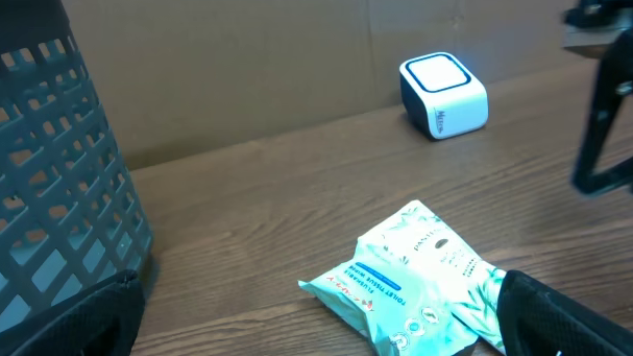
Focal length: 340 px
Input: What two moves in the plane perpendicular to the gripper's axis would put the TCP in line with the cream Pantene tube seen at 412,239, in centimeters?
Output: 8.4 right / 11.0 down
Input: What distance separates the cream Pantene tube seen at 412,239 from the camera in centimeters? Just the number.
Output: 29.0
